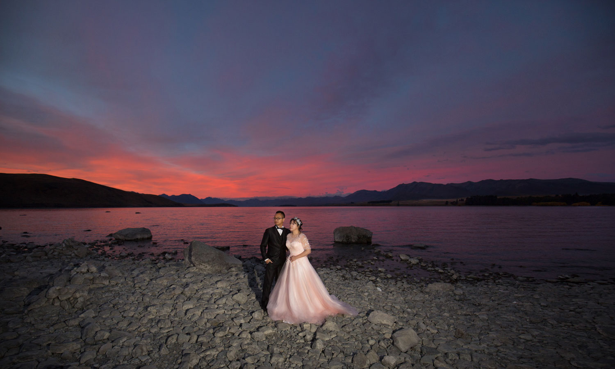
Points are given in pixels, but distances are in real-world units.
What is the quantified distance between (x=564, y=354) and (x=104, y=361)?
11995 millimetres

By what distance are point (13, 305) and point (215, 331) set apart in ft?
24.4

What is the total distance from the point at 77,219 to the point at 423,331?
81.5 m

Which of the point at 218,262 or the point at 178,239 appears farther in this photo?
the point at 178,239

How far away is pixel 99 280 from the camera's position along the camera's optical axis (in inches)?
412

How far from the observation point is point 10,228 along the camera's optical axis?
40.3 meters

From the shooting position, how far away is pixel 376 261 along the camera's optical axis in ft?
66.1

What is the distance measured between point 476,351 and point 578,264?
20364 mm

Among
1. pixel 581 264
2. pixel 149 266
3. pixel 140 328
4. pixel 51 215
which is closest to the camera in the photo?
pixel 140 328

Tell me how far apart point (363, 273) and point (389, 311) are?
6571mm

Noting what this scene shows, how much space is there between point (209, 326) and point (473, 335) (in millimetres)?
8310

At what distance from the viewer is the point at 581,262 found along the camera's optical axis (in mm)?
19688

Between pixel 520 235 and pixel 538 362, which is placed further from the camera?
pixel 520 235

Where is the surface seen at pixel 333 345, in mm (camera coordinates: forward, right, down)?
(6902, 726, 4476)

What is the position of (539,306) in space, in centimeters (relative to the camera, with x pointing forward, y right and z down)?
(1036, 972, 511)

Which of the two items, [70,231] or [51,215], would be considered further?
[51,215]

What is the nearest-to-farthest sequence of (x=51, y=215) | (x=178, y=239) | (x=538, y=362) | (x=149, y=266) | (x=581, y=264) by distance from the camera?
(x=538, y=362)
(x=149, y=266)
(x=581, y=264)
(x=178, y=239)
(x=51, y=215)

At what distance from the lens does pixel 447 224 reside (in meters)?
52.5

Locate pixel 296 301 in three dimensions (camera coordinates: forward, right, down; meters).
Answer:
(8.16, -0.36, 3.86)

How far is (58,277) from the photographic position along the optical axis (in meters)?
9.62

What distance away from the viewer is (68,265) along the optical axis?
14953 mm

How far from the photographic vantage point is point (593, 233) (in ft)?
120

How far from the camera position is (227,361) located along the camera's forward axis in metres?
6.16
